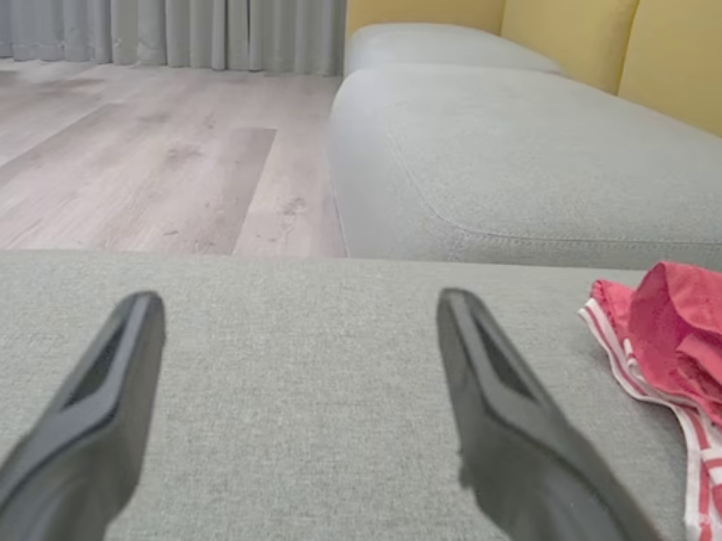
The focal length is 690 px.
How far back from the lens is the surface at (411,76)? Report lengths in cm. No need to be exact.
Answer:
~134 cm.
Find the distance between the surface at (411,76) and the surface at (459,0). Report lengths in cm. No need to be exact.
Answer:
~156 cm.
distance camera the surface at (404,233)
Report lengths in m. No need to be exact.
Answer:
~0.76 m.
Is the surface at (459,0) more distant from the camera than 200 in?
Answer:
No.
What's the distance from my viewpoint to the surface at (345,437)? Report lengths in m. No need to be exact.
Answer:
~0.29 m.
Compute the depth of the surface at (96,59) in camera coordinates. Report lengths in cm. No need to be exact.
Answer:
~357 cm.
